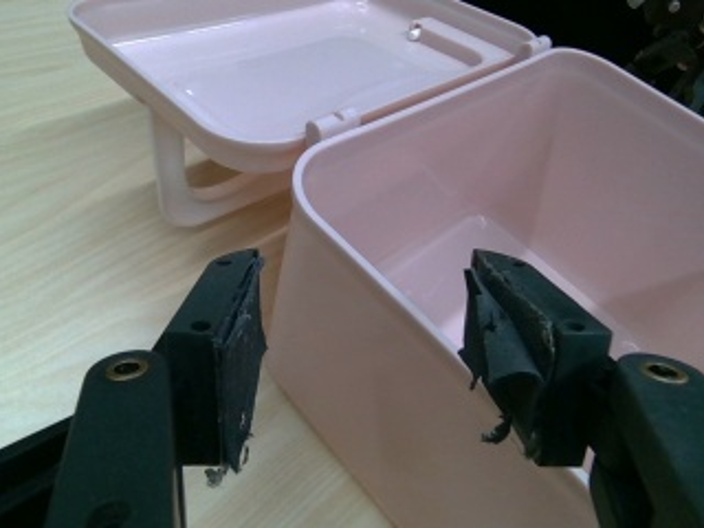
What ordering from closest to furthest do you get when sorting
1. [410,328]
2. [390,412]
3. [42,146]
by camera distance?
[410,328], [390,412], [42,146]

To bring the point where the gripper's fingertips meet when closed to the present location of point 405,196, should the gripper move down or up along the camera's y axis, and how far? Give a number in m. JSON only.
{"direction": "up", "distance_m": 0.040}

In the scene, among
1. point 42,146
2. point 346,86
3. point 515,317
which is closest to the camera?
point 515,317

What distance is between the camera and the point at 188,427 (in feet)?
0.25

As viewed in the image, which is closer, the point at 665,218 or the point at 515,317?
the point at 515,317

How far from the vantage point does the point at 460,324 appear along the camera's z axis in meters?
0.29

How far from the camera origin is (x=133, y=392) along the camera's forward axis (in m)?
0.06

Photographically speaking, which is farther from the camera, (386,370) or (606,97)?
(606,97)

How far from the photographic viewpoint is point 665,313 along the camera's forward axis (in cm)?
29.1

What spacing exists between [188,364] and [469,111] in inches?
7.73

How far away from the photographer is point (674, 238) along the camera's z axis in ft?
0.89

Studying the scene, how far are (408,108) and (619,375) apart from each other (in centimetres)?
14.4

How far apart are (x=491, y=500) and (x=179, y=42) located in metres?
0.26

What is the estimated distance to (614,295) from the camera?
31.0cm

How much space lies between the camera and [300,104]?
24.2cm

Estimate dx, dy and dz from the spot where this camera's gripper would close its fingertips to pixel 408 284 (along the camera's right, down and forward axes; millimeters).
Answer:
(30, 6, 182)

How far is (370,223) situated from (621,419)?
0.584ft

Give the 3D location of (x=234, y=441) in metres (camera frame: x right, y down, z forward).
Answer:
(-0.020, 0.030, 0.079)

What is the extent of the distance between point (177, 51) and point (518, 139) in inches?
7.91

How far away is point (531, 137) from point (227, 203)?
0.615 ft

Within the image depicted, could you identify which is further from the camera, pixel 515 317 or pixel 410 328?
pixel 410 328

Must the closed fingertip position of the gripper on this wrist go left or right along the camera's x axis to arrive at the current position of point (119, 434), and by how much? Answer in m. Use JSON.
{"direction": "left", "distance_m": 0.032}

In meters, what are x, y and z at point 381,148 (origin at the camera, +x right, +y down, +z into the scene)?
(0.012, -0.046, 0.191)

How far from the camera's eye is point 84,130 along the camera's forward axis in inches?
12.16

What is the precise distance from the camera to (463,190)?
0.990 feet

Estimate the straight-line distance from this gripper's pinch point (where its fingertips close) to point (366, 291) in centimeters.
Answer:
2.7

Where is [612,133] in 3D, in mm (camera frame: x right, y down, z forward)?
(144, -72, 270)
